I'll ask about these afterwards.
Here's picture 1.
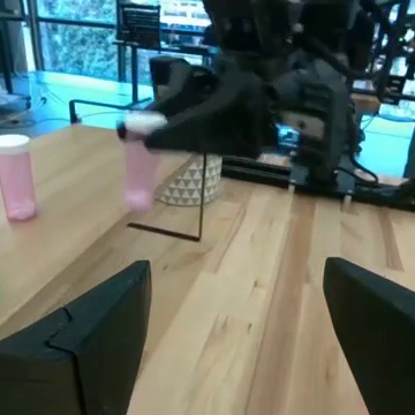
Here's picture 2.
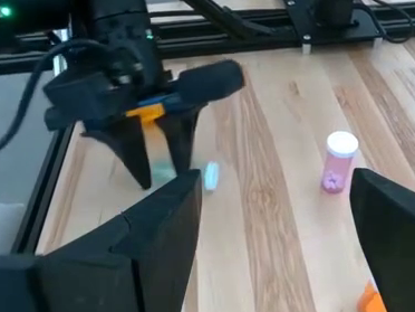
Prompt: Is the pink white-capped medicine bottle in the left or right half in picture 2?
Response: Right.

